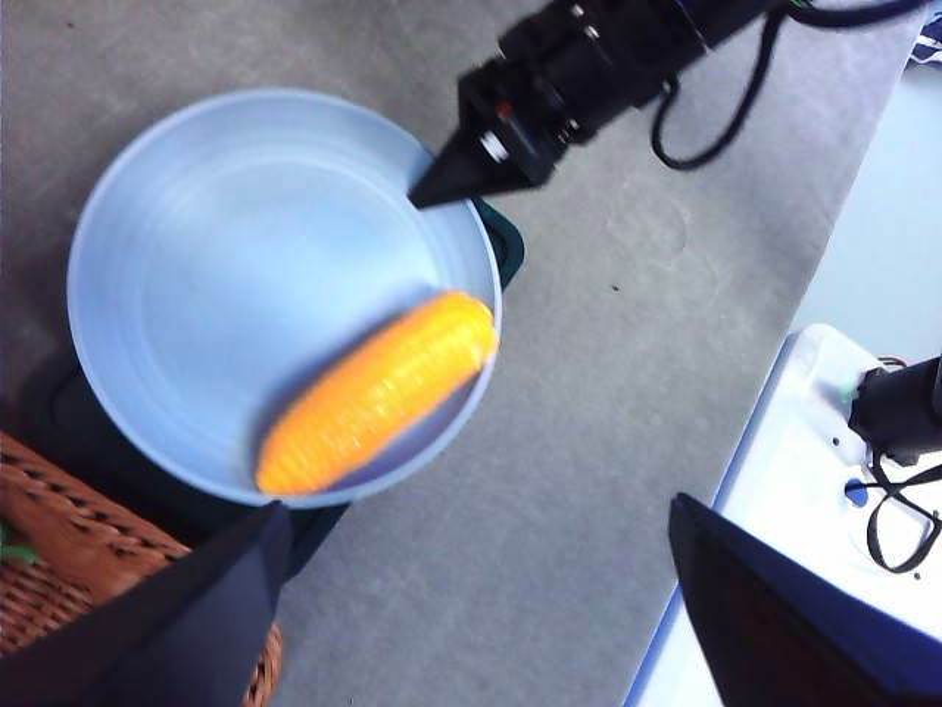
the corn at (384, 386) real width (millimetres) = 49
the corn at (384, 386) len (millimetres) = 148
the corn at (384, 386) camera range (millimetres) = 335
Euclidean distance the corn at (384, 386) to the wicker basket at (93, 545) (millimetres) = 143
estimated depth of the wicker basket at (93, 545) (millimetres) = 288
